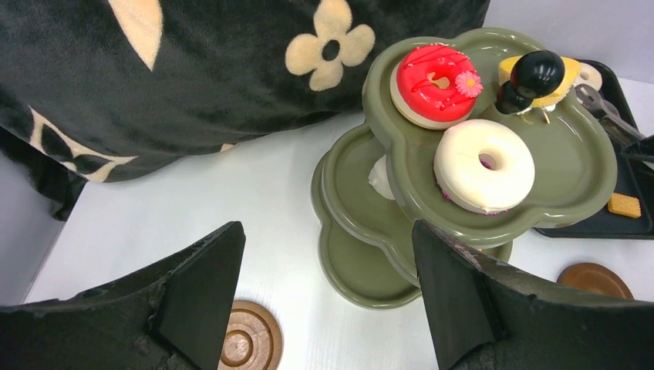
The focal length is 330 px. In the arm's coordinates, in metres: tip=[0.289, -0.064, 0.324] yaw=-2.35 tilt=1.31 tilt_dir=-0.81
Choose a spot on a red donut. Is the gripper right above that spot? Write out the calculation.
Red donut: at (436, 88)
Going straight down, the gripper lands at: (308, 300)
Error right in the picture ~ 0.083 m
Error up in the picture ~ 0.120 m
Picture right, in the arm's axes = (cos(yaw), sin(yaw)) = (cos(-2.35), sin(-2.35)) = (-0.703, -0.711)
Picture up, in the arm's axes = (-sin(yaw), cos(yaw)) = (0.711, -0.703)
Move = error right * picture right + error up * picture up = 0.083 * (-0.703, -0.711) + 0.120 * (0.711, -0.703) = (0.027, -0.143) m
Goal = tip + move = (0.289, -0.064) + (0.027, -0.143) = (0.316, -0.207) m
Length of the move = sqrt(0.027**2 + (-0.143)**2) = 0.146 m
Lined up (within 0.02 m)? 0.146 >= 0.02, so no
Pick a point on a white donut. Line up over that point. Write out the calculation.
White donut: at (487, 190)
Going straight down, the gripper lands at: (308, 300)
Error right in the picture ~ 0.107 m
Error up in the picture ~ 0.041 m
Picture right, in the arm's axes = (cos(yaw), sin(yaw)) = (cos(-2.35), sin(-2.35)) = (-0.703, -0.711)
Picture up, in the arm's axes = (-sin(yaw), cos(yaw)) = (0.711, -0.703)
Move = error right * picture right + error up * picture up = 0.107 * (-0.703, -0.711) + 0.041 * (0.711, -0.703) = (-0.046, -0.105) m
Goal = tip + move = (0.289, -0.064) + (-0.046, -0.105) = (0.243, -0.169) m
Length of the move = sqrt((-0.046)**2 + (-0.105)**2) = 0.115 m
Already lined up (within 0.02 m)? 0.115 >= 0.02, so no
